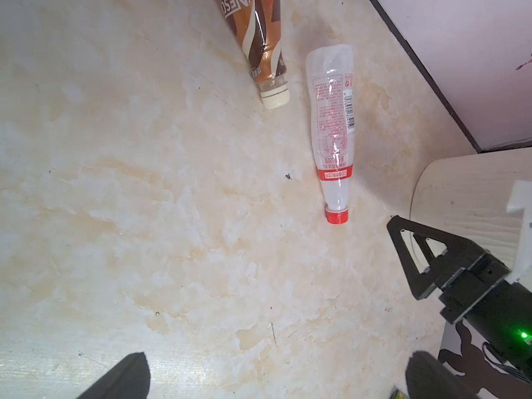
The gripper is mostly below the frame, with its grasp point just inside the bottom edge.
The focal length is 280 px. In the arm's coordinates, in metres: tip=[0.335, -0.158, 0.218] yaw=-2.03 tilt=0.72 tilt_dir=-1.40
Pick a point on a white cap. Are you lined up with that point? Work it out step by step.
White cap: at (275, 97)
Spot straight below the gripper: (145, 258)
Offset right in the picture ≈ 0.128 m
Offset up in the picture ≈ 0.156 m
Picture right, in the arm's axes = (cos(yaw), sin(yaw)) = (cos(-2.03), sin(-2.03)) = (-0.443, -0.896)
Picture up, in the arm's axes = (-sin(yaw), cos(yaw)) = (0.896, -0.443)
Move = offset right × picture right + offset up × picture up = 0.128 × (-0.443, -0.896) + 0.156 × (0.896, -0.443) = (0.083, -0.184) m
New position = tip + move = (0.335, -0.158) + (0.083, -0.184) = (0.418, -0.342) m
Distance to move = √(0.083² + (-0.184)²) = 0.202 m
Lined up (within 0.02 m)? 0.202 ≥ 0.02, so no
